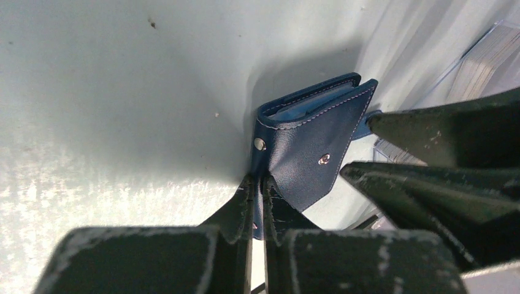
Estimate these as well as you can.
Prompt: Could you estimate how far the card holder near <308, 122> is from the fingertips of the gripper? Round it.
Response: 5 centimeters from the fingertips.

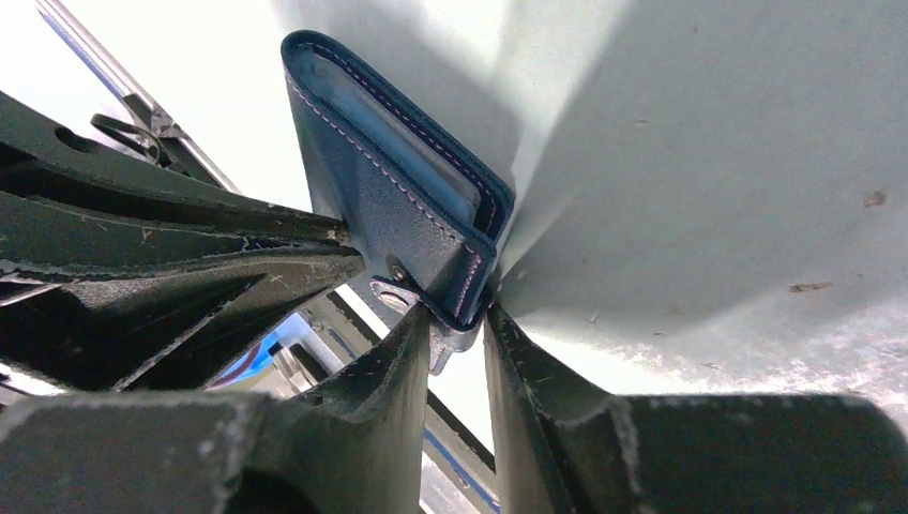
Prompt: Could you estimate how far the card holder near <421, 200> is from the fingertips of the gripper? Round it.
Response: 6 centimeters from the fingertips.

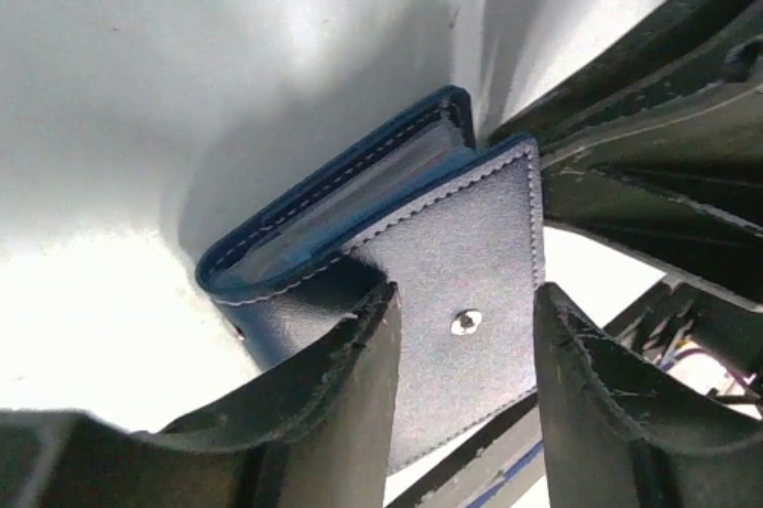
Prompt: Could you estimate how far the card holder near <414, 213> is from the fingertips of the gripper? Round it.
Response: 2 centimeters from the fingertips.

